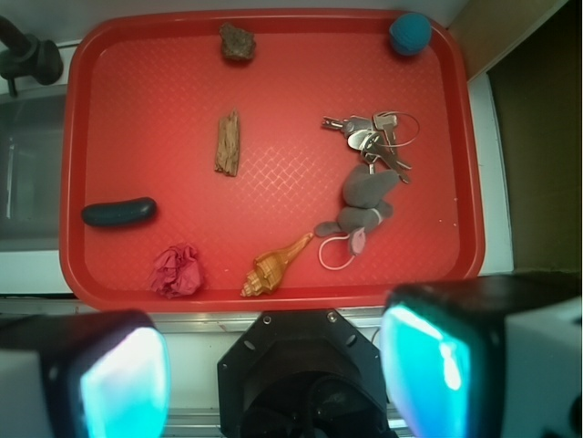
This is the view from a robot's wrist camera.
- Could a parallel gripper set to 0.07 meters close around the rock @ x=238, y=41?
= Yes
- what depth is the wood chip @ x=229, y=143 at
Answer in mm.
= 289
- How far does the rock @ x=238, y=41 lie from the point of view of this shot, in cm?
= 29.6
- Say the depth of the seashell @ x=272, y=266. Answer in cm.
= 27.2
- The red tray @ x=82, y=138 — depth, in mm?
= 296
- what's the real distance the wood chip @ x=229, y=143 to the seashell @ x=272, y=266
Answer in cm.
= 12.4
